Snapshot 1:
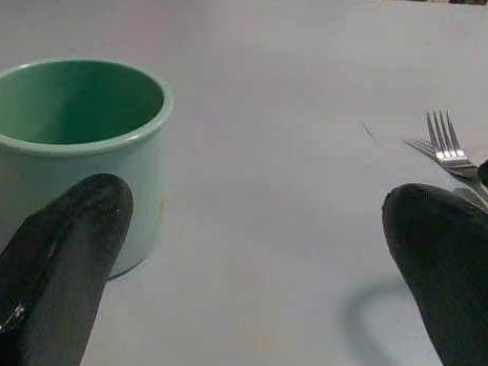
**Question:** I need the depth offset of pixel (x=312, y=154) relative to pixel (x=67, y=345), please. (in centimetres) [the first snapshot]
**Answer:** 24.7

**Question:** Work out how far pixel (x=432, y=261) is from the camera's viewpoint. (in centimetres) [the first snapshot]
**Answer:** 8.6

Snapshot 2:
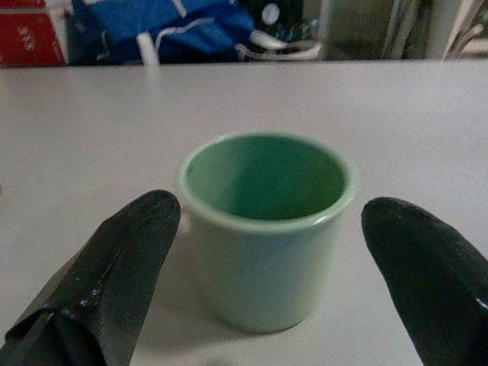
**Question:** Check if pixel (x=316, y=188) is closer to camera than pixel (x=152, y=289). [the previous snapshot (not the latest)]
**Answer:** no

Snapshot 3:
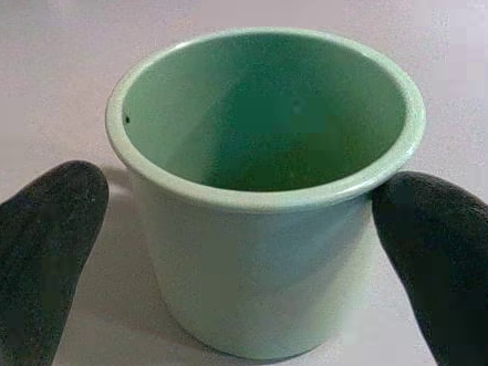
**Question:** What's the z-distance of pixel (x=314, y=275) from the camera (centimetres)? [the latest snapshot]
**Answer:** 11.7

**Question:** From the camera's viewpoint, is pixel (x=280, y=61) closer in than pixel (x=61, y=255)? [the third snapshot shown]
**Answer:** no

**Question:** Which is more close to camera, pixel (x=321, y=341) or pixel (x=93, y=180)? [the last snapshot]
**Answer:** pixel (x=93, y=180)

